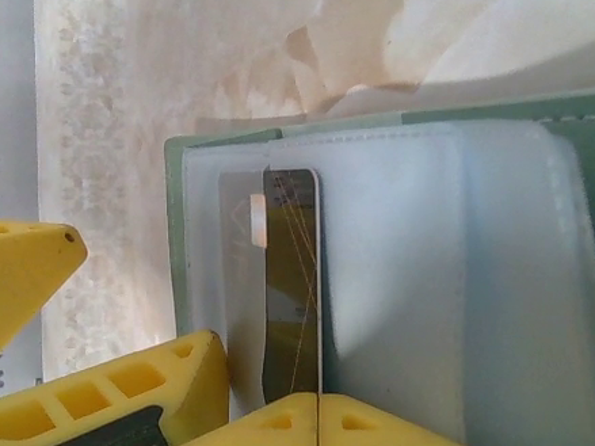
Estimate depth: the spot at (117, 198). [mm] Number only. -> 270
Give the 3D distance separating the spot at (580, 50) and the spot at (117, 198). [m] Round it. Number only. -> 0.24
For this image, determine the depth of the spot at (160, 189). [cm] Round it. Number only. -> 21
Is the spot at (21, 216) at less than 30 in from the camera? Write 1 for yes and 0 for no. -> 1
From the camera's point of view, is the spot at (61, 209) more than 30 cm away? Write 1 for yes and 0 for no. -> 1
